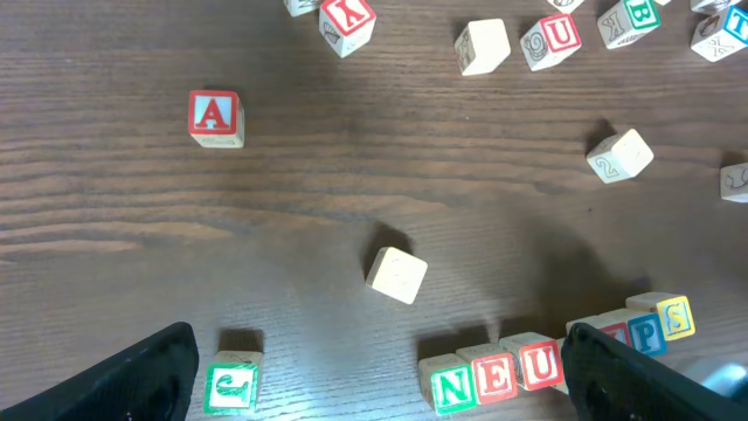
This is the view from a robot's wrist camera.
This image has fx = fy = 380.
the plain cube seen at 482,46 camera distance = 11.4 inches
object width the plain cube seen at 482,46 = 1.5 inches
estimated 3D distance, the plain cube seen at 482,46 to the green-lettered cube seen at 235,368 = 11.2 inches
